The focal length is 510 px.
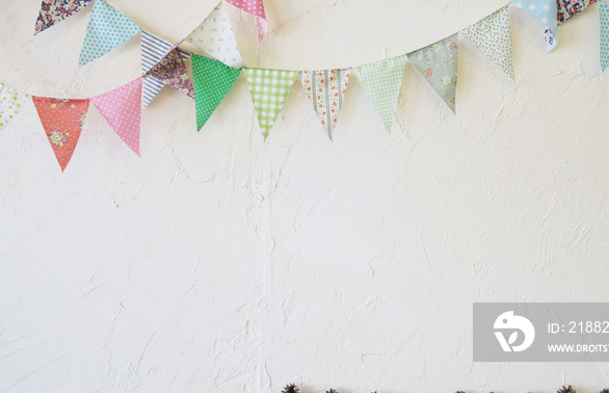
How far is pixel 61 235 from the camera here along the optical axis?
1234 millimetres

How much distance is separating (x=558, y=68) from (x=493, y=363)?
745 millimetres

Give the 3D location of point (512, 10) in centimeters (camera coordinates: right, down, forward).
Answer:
(51, -46, 124)

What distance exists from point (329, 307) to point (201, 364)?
1.12 ft

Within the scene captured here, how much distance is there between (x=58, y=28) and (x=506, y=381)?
1386 millimetres

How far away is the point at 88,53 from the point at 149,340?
69 cm

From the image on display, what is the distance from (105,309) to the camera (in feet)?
4.06

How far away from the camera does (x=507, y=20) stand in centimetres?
119

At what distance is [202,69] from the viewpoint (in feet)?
3.83

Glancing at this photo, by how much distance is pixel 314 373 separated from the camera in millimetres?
1249

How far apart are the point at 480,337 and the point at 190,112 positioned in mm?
899

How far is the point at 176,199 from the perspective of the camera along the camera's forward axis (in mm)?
1236

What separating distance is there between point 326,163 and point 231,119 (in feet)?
0.84

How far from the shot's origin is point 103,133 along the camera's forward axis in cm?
123

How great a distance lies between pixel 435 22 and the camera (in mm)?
1226

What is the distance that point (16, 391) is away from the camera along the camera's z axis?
124 cm

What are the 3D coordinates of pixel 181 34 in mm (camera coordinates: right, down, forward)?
(-297, -390, 1222)

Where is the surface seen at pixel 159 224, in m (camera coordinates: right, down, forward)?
(-0.35, 0.07, 1.24)
